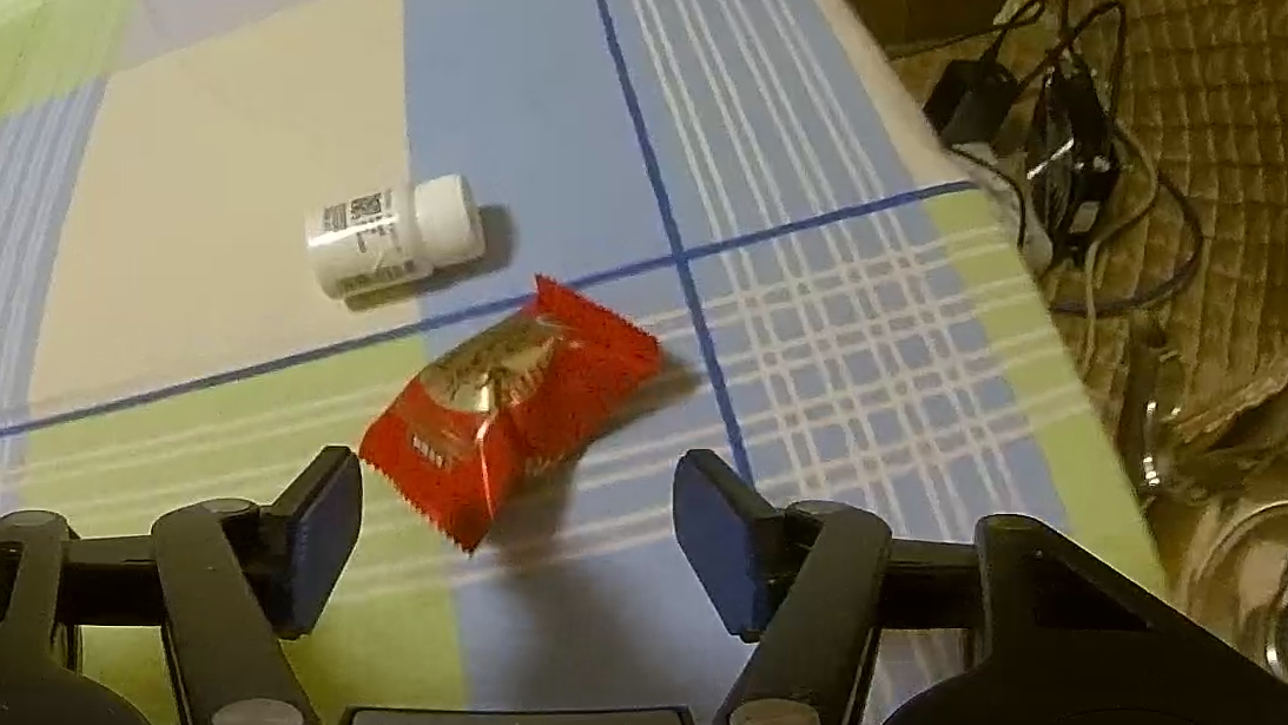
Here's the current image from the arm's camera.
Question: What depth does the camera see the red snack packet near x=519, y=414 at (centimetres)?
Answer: Close to 20.3 centimetres.

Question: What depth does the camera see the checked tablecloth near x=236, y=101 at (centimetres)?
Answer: Close to 33.2 centimetres.

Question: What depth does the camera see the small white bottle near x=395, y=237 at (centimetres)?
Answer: Close to 24.2 centimetres.

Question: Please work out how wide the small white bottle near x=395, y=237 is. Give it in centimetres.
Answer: Around 2.6 centimetres across.

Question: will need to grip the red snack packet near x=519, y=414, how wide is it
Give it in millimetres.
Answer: Roughly 38 millimetres.

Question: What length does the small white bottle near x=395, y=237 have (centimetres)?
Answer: Best guess, 5.0 centimetres.

